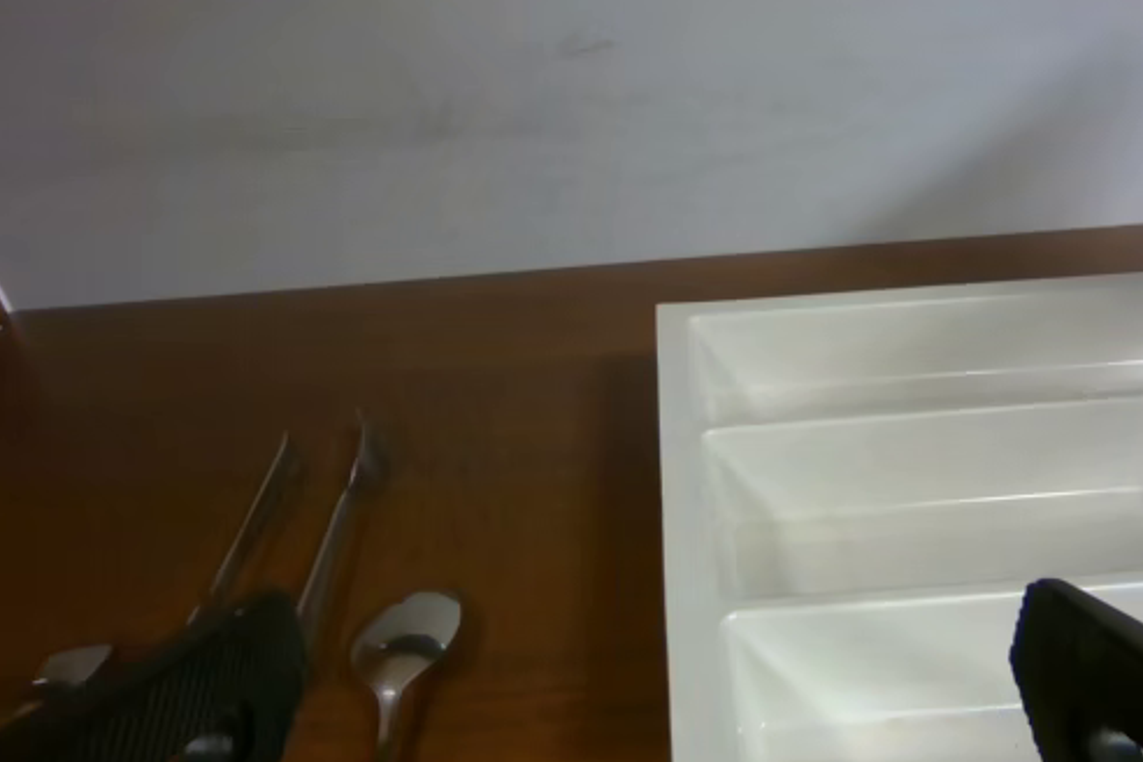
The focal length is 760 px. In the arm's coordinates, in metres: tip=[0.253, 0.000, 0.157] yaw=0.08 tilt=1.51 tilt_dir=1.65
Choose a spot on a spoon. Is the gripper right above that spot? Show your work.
Spoon: at (407, 637)
Going straight down, the gripper lands: below the image
Gap right in the image: about -0.115 m
Gap up in the image: about 0.143 m
Image right, in the arm's axes = (cos(yaw), sin(yaw)) = (cos(0.08), sin(0.08)) = (0.997, 0.080)
Image up, in the arm's axes = (-sin(yaw), cos(yaw)) = (-0.080, 0.997)
Move = gap right * image right + gap up * image up = -0.115 * (0.997, 0.080) + 0.143 * (-0.080, 0.997) = (-0.126, 0.133) m
Target = tip + move = (0.253, 0.000) + (-0.126, 0.133) = (0.127, 0.133) m
Length of the move = sqrt((-0.126)^2 + 0.133^2) = 0.183 m
Lined up (within 0.02 m)? 0.183 >= 0.02, so no
